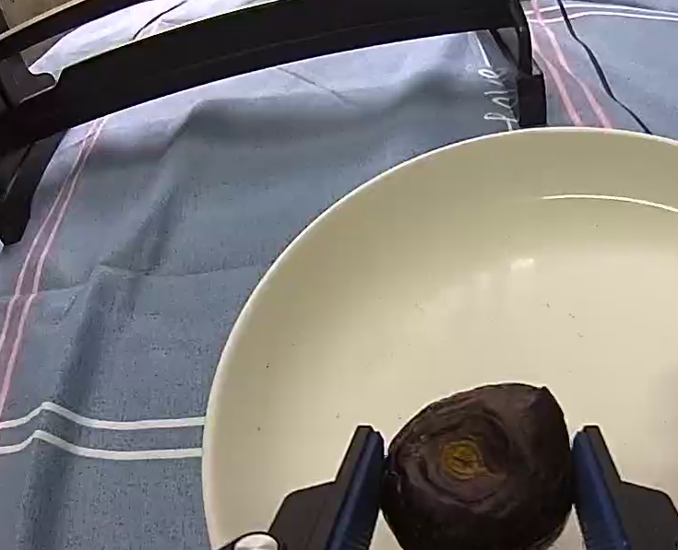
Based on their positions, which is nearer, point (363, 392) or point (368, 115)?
point (363, 392)

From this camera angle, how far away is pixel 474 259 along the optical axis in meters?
0.220

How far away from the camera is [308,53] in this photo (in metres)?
0.331

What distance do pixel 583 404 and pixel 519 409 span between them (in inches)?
3.05

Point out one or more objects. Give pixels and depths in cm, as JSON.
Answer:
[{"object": "wrinkled dark brown round fruit", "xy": [475, 499], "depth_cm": 10.2}, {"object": "blue striped cloth", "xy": [67, 295], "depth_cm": 27.3}, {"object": "white plate", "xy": [576, 269], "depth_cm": 21.0}, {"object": "black stand", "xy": [260, 9], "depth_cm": 31.4}]

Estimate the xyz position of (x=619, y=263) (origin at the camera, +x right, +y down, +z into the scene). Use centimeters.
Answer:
(11.1, -0.6, 20.7)

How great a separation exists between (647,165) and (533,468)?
16.6cm

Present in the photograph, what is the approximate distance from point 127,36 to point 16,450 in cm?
38.7

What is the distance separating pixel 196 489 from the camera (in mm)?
193

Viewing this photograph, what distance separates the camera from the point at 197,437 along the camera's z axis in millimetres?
208

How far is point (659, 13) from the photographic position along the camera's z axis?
14.10 inches

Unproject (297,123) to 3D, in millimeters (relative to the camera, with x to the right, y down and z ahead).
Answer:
(-27, -89, 330)

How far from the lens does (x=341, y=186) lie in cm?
28.7

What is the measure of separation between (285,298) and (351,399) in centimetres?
4.2

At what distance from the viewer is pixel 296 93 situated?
0.353 m

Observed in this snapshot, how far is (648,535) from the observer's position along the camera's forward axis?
7.1cm

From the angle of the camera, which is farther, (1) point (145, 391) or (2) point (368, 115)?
(2) point (368, 115)

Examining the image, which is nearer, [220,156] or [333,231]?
[333,231]
